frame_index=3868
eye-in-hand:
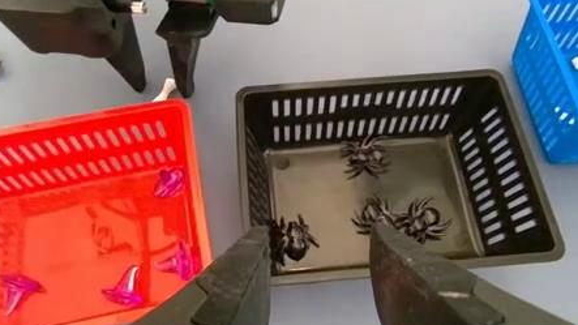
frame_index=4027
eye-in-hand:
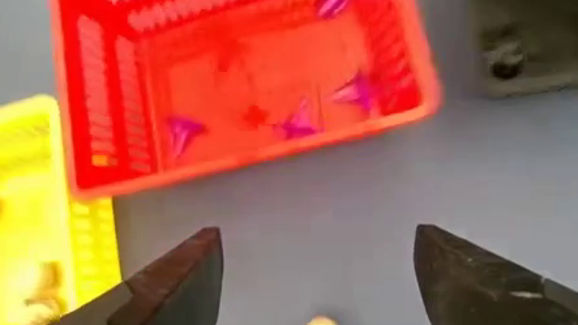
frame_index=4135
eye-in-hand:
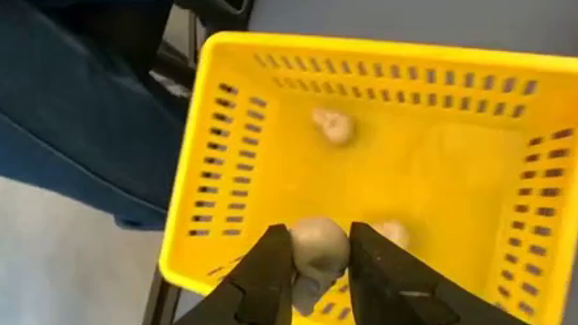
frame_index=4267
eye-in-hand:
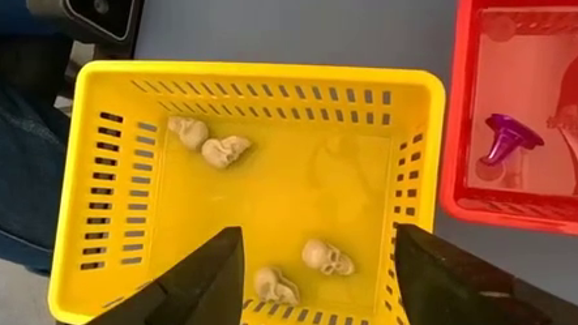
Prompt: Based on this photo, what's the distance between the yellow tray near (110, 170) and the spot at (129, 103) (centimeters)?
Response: I get 3.4 centimeters.

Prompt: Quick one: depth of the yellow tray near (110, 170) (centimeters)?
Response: The depth is 20.0 centimeters.

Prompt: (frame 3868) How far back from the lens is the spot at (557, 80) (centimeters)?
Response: That's 25.8 centimeters.

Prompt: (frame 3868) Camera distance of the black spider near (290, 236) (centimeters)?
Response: The camera is 25.7 centimeters from the black spider near (290, 236).

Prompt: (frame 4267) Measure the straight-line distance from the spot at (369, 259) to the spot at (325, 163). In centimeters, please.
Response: About 5.1 centimeters apart.

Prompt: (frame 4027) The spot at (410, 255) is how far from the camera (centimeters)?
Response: Around 20.1 centimeters.

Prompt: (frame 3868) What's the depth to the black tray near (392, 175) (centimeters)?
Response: Approximately 27.8 centimeters.

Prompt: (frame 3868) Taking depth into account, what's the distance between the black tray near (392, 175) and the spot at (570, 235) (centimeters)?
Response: Somewhere around 11.5 centimeters.

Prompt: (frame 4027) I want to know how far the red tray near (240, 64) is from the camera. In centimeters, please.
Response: Close to 23.7 centimeters.

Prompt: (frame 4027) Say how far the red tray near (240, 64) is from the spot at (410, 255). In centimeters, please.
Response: The distance is about 13.5 centimeters.

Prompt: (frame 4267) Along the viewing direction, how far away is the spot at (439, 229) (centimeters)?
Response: 19.9 centimeters or so.

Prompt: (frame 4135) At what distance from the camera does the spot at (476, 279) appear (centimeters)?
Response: I'd estimate 19.1 centimeters.

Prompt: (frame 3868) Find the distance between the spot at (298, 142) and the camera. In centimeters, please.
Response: Depth: 28.1 centimeters.

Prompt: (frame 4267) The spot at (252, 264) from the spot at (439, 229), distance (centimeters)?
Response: Just about 9.3 centimeters.

